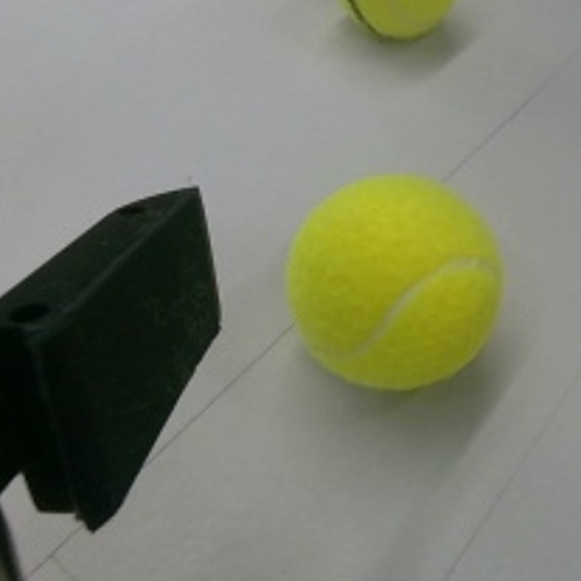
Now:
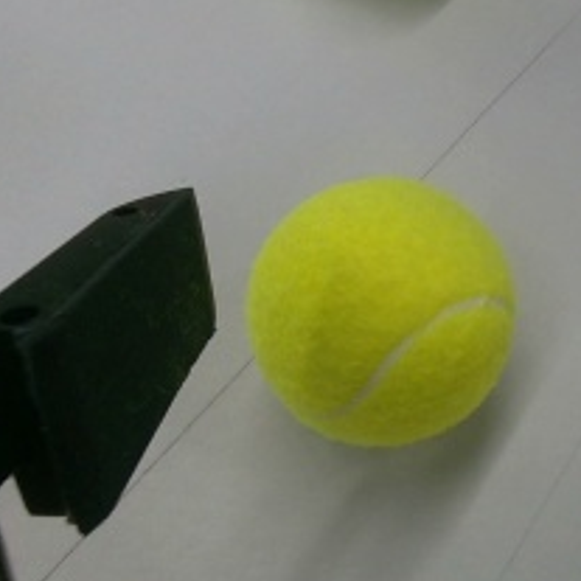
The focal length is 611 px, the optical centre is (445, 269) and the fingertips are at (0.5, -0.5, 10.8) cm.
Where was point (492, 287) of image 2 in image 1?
[483, 255]
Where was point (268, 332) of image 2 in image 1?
[306, 285]
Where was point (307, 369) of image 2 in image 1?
[337, 308]
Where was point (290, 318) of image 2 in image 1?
[325, 270]
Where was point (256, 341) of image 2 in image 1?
[296, 295]
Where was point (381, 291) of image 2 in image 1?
[397, 246]
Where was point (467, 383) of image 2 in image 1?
[463, 326]
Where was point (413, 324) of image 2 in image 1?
[421, 273]
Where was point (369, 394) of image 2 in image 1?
[385, 329]
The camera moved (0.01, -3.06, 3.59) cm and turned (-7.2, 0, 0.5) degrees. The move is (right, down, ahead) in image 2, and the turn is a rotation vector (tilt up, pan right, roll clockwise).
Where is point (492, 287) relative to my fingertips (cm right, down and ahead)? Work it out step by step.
In image 1: (483, 255)
Lens distortion: small
With the camera's turn undone = (483, 255) rotated by (7.2, 0, -0.5) degrees = (483, 177)
Disparity in y = 177 - 287 = -110 px
Pixels from centre = 177 - 269 = -92 px
Depth = (focal length * move down - pixels from centre * move ahead) / disparity = (611 * (-3.06) - (-92) * 3.59) / (-110) = (-1869.66 - (-330.28)) / (-110) = -1539.38 / (-110) = 14.0 cm
Right of the camera = (x - centre x) * depth / focal length = (492 - 445) * 14.0 / 611 = 1.1 cm
Down from the camera = (y - centre y) * depth / focal length = (287 - 269) * 14.0 / 611 = 0.4 cm
Offset = (right, down, depth) - fingertips = (1.1, 0.4, 14.0) - (0.5, -0.5, 10.8) = (0.6, 0.9, 3.2) cm
Is that point where the fingertips would close? no
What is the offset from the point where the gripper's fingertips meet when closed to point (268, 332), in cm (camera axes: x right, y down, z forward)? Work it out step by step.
In image 1: (306, 285)
Lens distortion: small
With the camera's turn undone = (306, 285) rotated by (7.2, 0, -0.5) degrees = (305, 209)
Disparity in y = 209 - 332 = -123 px
Pixels from centre = 209 - 269 = -60 px
Depth = (focal length * move down - pixels from centre * move ahead) / disparity = (611 * (-3.06) - (-60) * 3.59) / (-123) = (-1869.66 - (-215.4)) / (-123) = -1654.26 / (-123) = 13.4 cm
Right of the camera = (x - centre x) * depth / focal length = (268 - 445) * 13.4 / 611 = -3.9 cm
Down from the camera = (y - centre y) * depth / focal length = (332 - 269) * 13.4 / 611 = 1.4 cm
Offset = (right, down, depth) - fingertips = (-3.9, 1.4, 13.4) - (0.5, -0.5, 10.8) = (-4.4, 1.9, 2.6) cm
Is that point where the fingertips would close? no
